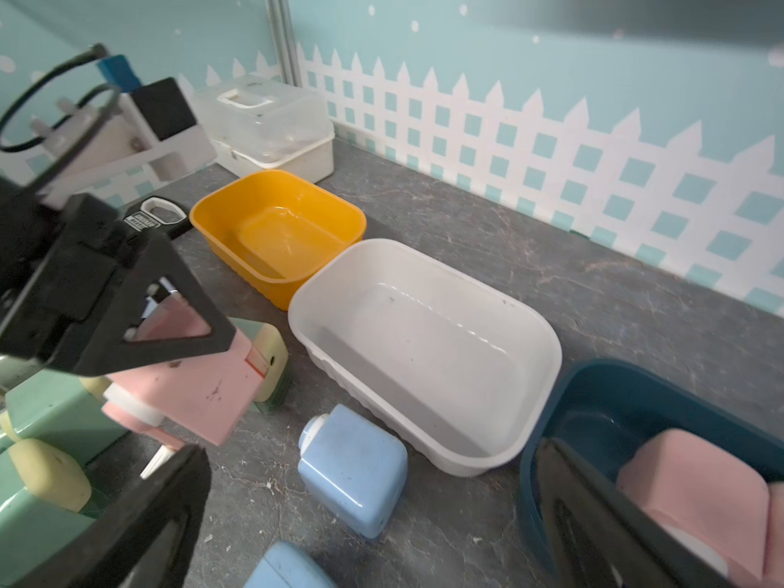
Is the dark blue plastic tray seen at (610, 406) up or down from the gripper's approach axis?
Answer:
down
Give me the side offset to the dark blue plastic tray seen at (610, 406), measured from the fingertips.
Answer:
right by 218 mm
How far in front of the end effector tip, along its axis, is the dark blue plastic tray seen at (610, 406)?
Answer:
approx. 164 mm
